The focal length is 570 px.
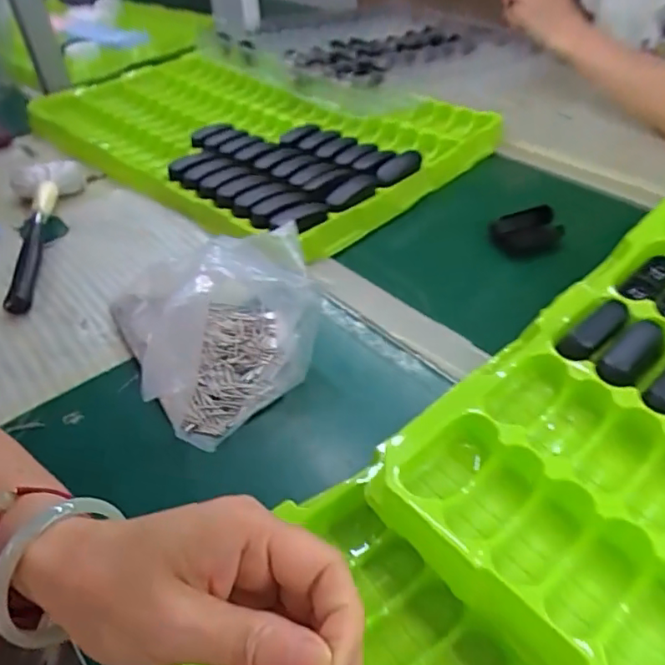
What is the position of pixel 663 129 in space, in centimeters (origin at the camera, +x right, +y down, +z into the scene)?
(45.1, -27.7, 77.7)

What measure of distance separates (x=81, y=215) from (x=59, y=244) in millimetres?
68

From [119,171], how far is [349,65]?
0.370m

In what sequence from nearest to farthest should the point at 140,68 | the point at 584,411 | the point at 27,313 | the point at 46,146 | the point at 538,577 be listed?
the point at 538,577
the point at 584,411
the point at 27,313
the point at 46,146
the point at 140,68

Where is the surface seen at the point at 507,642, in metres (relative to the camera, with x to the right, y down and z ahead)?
(0.086, 0.152, 0.280)

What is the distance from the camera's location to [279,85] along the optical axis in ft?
2.652

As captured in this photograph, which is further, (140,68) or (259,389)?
(140,68)

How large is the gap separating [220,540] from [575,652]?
0.167 m

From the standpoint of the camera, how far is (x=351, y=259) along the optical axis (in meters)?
0.587

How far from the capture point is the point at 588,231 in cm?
68.8

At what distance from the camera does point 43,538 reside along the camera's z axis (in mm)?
223

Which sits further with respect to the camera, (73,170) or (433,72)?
(433,72)

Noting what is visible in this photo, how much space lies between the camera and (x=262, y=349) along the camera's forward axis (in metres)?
0.471

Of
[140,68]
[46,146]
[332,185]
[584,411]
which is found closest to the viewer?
[584,411]

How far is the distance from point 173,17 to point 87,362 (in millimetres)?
947

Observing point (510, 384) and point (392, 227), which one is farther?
point (392, 227)

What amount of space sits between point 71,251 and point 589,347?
0.506m

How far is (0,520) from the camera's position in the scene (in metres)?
0.252

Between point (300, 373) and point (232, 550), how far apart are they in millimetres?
244

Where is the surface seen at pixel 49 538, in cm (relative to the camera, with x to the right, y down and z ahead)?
(-11.0, 8.0, 22.3)

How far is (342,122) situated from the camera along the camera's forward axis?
28.85 inches

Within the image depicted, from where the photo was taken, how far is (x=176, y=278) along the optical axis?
481mm

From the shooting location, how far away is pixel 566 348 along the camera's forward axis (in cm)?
38.9
